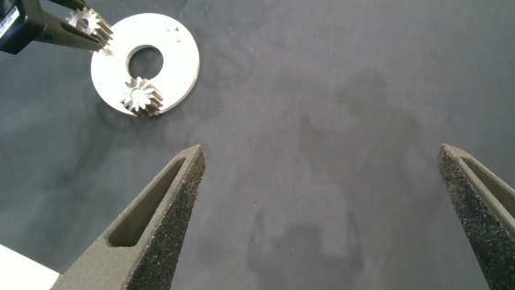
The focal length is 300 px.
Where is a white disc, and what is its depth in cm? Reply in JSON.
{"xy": [144, 31], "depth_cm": 38.9}
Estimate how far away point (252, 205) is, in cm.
35.9
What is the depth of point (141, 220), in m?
0.088
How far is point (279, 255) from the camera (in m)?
0.349
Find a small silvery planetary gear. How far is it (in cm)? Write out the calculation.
Pixel: (142, 98)
Endpoints: (126, 83), (155, 112)
Size in pixels = sqrt((155 - 126)**2 + (112 - 83)**2) = 41 px
True size ~ 5.1 cm
Distance from the camera = focal length * true size / size in pixels = 300 * 5.1 / 41 = 37.3 cm
